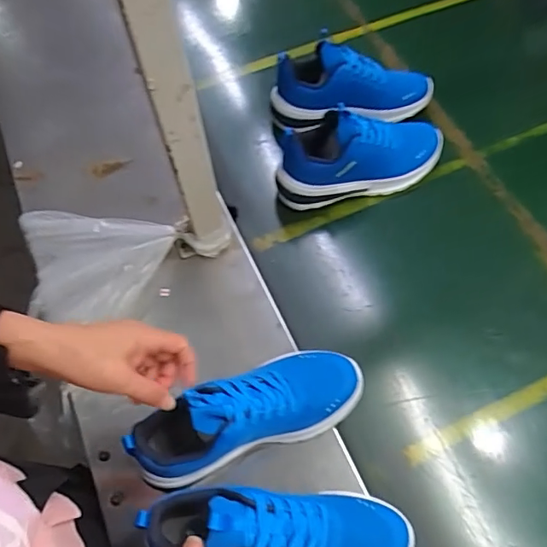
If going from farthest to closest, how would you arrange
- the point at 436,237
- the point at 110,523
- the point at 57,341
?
the point at 436,237
the point at 110,523
the point at 57,341

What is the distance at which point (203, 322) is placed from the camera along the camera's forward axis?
2.049 feet

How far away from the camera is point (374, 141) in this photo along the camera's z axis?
68.4 centimetres

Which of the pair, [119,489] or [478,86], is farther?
[478,86]

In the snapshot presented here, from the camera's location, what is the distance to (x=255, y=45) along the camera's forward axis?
110.9 centimetres

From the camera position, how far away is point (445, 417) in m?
0.569

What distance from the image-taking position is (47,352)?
0.373 metres

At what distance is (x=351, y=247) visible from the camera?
70.6 centimetres

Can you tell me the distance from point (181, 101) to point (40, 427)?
462mm

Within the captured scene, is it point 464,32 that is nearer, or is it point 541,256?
point 541,256

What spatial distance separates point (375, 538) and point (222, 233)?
1.318 ft

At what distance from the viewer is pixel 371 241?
0.709 meters

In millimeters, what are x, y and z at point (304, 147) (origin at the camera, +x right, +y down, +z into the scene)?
(42, -166, 670)

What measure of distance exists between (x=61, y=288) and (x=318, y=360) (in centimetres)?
35.0

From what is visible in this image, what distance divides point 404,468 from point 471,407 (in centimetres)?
11.5

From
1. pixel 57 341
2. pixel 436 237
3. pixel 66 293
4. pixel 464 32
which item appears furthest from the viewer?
pixel 464 32

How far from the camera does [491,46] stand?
1.080 metres

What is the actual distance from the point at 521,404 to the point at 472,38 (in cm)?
82.3

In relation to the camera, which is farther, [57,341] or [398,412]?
[398,412]

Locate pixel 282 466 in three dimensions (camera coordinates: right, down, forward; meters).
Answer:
(0.010, 0.219, 0.535)

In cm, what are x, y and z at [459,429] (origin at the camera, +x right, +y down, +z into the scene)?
(22.2, 18.7, 56.2)

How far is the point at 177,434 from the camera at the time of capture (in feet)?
1.658

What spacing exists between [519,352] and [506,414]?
0.273ft
